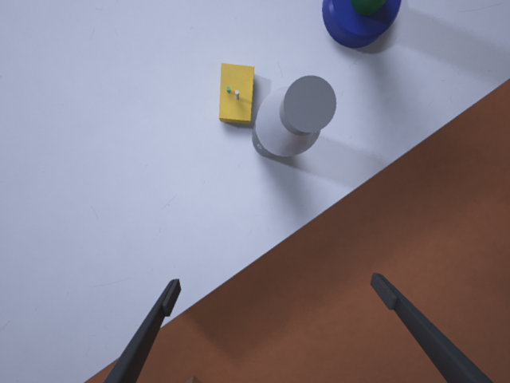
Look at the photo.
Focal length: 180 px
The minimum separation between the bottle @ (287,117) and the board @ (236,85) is 0.7 cm.
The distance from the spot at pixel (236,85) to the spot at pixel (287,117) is 15.3 cm.
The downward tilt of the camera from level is 80 deg.
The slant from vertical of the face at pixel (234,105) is 90 deg.
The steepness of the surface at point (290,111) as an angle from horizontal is 0 deg.
